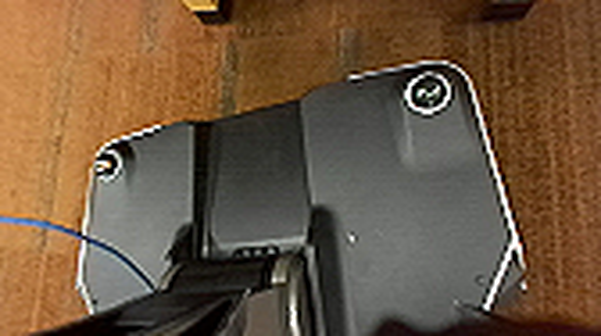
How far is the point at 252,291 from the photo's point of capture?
0.326 metres

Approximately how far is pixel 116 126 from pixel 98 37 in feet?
1.080

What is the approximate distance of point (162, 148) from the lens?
1.833ft

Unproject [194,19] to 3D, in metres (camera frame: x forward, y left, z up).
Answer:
(0.920, 0.298, 0.424)

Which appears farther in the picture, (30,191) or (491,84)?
(30,191)

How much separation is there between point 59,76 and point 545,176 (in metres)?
1.385

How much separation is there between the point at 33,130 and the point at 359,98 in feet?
3.783

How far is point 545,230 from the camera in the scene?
1.978 feet

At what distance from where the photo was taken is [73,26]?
108.6 cm

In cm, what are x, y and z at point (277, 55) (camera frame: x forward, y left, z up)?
(82.1, 5.7, 28.7)

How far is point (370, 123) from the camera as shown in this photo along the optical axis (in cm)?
43.5

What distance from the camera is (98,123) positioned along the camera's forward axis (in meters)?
0.979

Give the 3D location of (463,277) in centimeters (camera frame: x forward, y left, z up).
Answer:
(36.0, -18.2, -12.2)

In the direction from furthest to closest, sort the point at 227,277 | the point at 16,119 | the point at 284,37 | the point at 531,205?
the point at 16,119, the point at 284,37, the point at 531,205, the point at 227,277

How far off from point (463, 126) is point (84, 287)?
630 millimetres

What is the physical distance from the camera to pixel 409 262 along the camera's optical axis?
38.1cm

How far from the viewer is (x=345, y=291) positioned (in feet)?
1.286

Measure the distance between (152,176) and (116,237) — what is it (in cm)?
11.8

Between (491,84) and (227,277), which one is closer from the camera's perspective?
(227,277)

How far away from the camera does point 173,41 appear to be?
36.76 inches

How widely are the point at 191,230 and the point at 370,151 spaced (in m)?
0.291

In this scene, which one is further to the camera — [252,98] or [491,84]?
[252,98]

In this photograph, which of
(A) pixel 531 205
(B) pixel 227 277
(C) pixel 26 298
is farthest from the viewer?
(C) pixel 26 298
